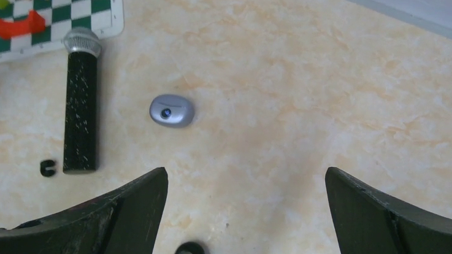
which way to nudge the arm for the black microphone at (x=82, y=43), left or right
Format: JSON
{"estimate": "left"}
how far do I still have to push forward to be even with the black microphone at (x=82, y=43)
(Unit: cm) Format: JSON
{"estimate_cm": 28.8}
